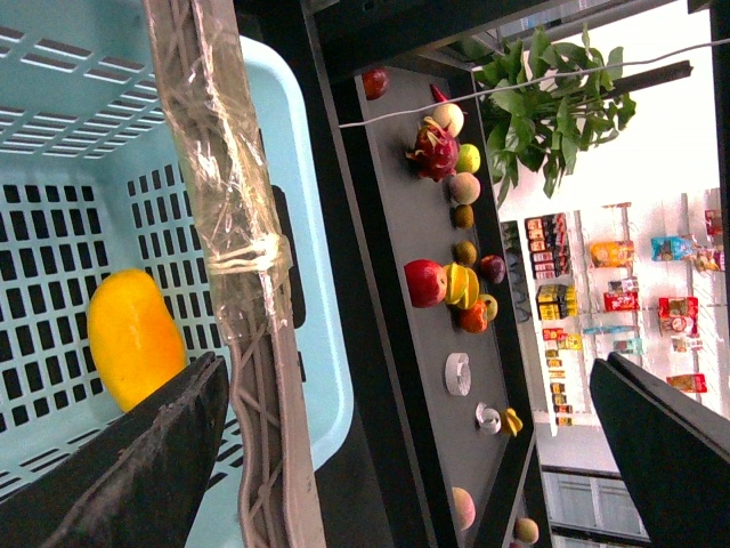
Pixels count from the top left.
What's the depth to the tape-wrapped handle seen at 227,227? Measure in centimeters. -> 10.0 cm.
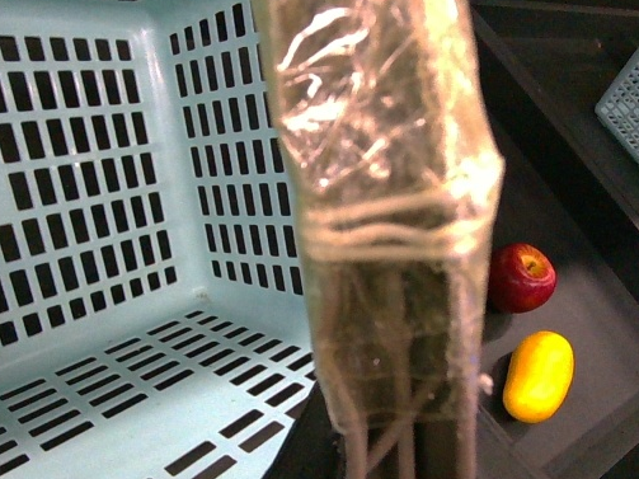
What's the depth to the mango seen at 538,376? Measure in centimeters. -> 51.7 cm.
